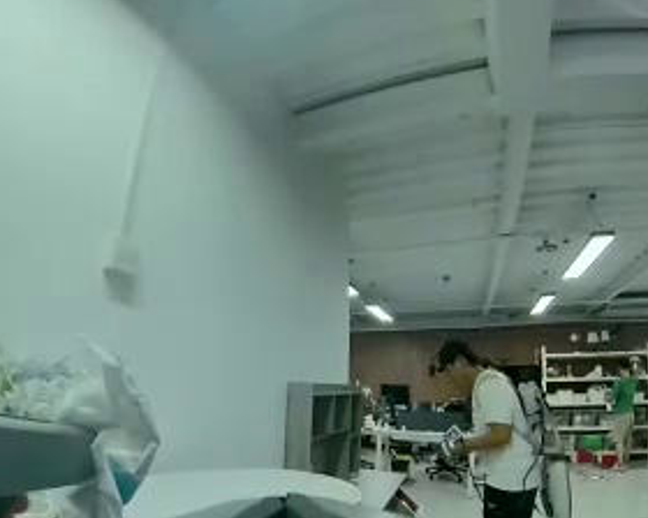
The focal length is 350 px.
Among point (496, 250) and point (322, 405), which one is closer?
point (322, 405)

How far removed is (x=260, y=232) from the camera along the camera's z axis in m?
1.563

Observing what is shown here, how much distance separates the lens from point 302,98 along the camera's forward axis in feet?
6.549

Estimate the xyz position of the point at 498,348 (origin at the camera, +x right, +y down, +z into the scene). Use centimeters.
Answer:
(286.9, 135.5, 531.3)

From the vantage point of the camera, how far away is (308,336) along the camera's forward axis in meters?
1.904

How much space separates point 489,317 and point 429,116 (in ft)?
14.058

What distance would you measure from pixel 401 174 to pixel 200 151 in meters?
1.860

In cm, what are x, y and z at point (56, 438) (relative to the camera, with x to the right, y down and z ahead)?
(-11.1, 7.1, 10.7)

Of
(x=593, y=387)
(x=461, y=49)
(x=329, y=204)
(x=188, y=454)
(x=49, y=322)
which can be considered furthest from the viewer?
(x=593, y=387)

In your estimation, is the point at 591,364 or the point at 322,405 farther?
the point at 591,364

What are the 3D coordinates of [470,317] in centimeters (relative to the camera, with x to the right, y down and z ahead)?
(232.5, 86.8, 530.0)

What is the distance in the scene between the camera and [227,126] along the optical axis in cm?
143.1

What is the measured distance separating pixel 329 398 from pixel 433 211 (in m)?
2.099

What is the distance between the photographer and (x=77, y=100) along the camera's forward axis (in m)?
0.777

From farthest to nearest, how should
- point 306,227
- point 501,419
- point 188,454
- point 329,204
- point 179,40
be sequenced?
point 329,204 → point 306,227 → point 501,419 → point 179,40 → point 188,454

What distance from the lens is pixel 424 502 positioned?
10.254 ft

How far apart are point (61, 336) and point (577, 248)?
4.574 m

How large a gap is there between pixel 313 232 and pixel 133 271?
1.389 meters

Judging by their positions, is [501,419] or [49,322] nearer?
[49,322]

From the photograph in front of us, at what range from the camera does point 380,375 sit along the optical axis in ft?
17.682

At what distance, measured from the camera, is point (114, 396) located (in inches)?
5.47

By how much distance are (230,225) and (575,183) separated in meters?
2.730

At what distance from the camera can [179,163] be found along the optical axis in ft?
3.695
